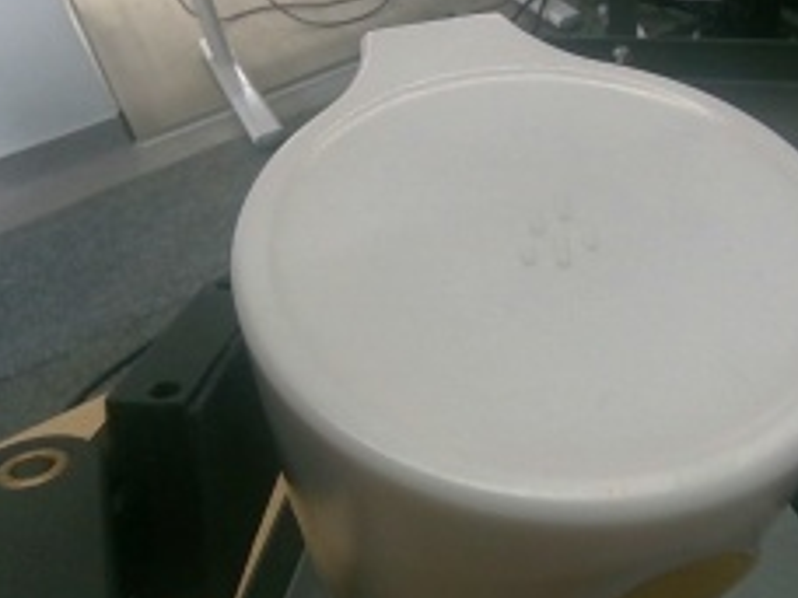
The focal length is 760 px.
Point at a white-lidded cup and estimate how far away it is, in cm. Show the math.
Pixel: (554, 319)
Edges: (258, 183), (767, 522)
Apparent size = sqrt((767 - 258)**2 + (522 - 183)**2) = 612 px
Physical size ~ 6.2 cm
Depth = focal length * physical size / apparent size = 760 * 6.2 / 612 = 7.7 cm
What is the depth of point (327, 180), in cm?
8.6
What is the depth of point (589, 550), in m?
0.06
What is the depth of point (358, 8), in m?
2.06
